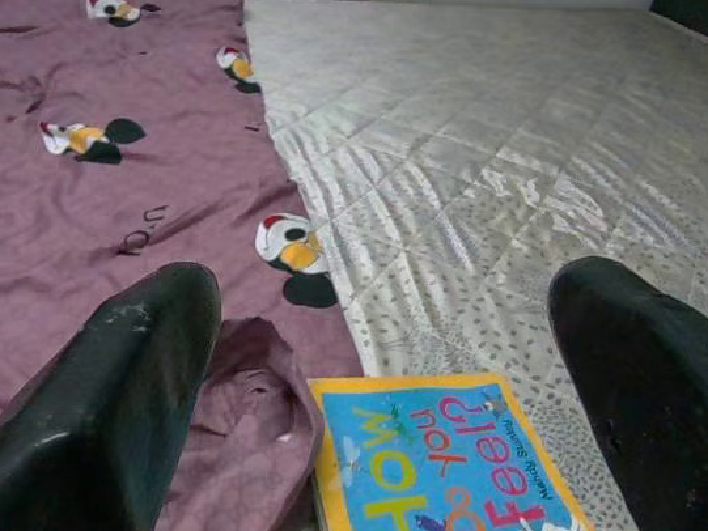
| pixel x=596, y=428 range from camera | 3 inches. |
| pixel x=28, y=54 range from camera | 32 inches. |
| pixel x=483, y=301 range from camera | 21 inches. |
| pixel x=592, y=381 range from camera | 3 inches. |
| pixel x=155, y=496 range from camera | 3 inches. |
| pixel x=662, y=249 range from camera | 25 inches. |
